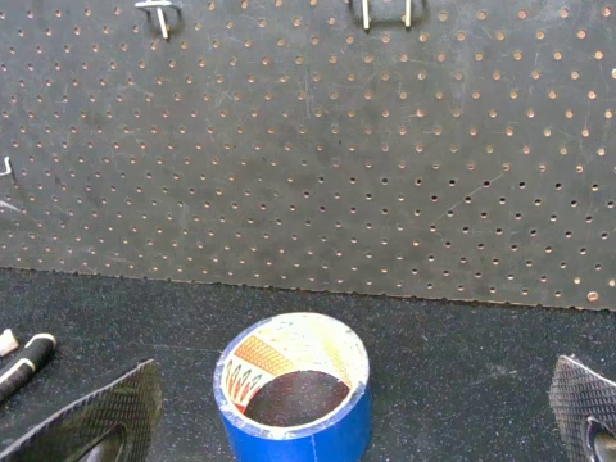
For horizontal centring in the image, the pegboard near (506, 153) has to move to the left.
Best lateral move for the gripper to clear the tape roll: right.
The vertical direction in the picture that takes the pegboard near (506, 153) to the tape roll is down.
